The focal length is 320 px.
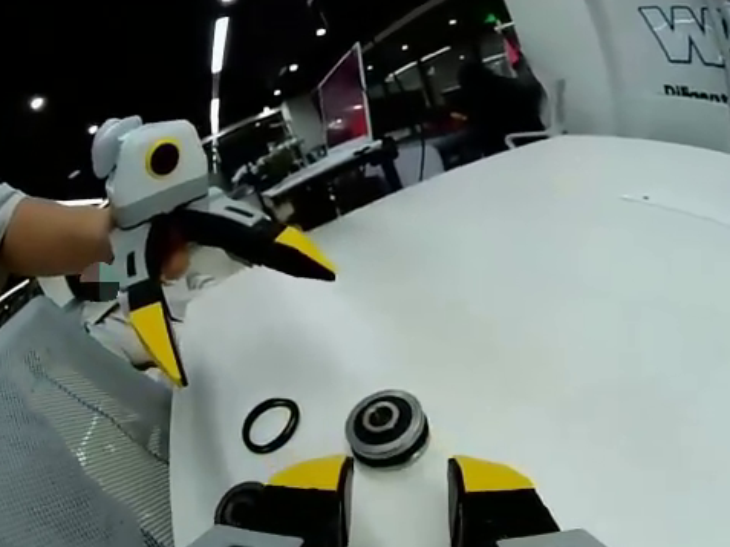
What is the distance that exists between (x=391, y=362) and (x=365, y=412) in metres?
0.063

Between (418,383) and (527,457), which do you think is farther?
(418,383)

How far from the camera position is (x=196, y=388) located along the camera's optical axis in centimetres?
27.1

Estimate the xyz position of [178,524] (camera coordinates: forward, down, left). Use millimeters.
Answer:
(134, 154, 127)

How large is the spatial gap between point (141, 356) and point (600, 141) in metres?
1.429

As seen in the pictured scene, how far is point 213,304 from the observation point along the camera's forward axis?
0.471 meters

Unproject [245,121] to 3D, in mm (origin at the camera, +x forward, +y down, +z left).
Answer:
(4434, -2372, 1901)

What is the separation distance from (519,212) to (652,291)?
0.755 feet

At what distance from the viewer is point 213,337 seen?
358 millimetres

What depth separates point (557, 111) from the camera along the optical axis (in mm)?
1662

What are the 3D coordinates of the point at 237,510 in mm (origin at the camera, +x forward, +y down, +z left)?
(121, 115, 68)

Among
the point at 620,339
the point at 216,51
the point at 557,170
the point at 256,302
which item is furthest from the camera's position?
the point at 216,51

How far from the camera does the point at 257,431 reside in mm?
196

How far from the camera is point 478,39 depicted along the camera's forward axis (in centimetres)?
289.2

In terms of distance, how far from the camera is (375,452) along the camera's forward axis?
13.6 centimetres

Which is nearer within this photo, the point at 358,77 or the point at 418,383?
the point at 418,383

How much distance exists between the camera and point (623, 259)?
0.709ft

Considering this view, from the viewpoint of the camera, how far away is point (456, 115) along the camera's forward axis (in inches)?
81.13

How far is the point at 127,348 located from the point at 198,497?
0.774 m

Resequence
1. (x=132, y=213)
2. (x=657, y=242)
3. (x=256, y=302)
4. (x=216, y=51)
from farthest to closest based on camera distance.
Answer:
(x=216, y=51), (x=256, y=302), (x=657, y=242), (x=132, y=213)

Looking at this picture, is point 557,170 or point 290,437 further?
point 557,170

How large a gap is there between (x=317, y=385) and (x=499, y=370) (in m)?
0.125

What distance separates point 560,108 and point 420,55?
2.534m
